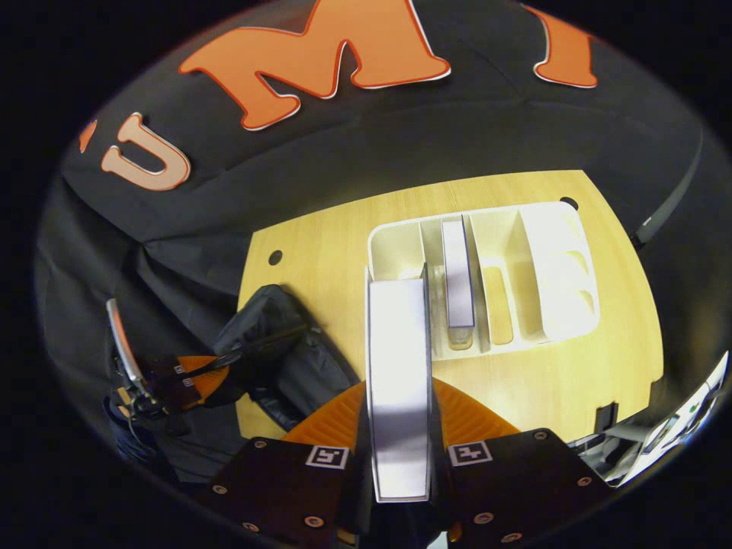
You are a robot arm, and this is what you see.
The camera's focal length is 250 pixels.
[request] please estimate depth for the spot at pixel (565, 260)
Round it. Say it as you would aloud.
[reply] Twenty-nine centimetres
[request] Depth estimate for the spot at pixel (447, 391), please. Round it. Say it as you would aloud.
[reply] Twelve centimetres
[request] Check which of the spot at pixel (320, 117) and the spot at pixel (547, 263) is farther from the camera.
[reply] The spot at pixel (320, 117)
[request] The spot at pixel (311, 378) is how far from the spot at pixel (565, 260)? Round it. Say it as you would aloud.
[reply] Fifty-five centimetres
